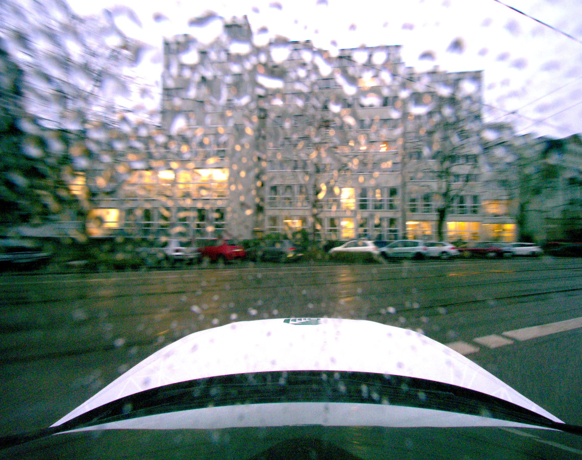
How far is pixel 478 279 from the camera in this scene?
8176 millimetres

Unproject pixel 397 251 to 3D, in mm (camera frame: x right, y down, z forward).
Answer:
(8487, 1694, 17781)

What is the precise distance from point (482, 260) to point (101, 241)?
105ft

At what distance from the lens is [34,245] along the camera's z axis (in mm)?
10299

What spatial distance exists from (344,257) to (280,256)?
4325mm

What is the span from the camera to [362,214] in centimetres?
2795

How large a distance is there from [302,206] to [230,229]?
9825mm

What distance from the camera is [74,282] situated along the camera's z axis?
24.3ft

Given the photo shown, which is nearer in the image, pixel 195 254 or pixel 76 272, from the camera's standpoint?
pixel 76 272

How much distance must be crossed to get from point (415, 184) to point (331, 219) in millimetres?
12129

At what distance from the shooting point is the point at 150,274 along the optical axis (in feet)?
30.4

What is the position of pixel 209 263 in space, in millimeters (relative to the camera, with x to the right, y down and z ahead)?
(-4700, 1910, 13462)

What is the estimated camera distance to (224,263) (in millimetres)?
13183

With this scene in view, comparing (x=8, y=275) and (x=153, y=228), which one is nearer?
(x=8, y=275)

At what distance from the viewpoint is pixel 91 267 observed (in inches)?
406

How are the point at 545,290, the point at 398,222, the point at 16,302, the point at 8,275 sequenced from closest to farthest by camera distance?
the point at 16,302
the point at 545,290
the point at 8,275
the point at 398,222

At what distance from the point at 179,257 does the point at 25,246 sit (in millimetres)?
5896

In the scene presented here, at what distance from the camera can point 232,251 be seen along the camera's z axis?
1345 centimetres

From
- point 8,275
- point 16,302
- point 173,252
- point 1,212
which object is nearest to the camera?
point 16,302

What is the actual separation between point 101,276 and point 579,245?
4478cm

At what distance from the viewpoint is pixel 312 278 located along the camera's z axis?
819cm

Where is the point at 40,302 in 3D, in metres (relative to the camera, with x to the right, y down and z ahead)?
(-5.38, 1.53, 5.12)

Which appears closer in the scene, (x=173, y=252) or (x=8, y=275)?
(x=8, y=275)
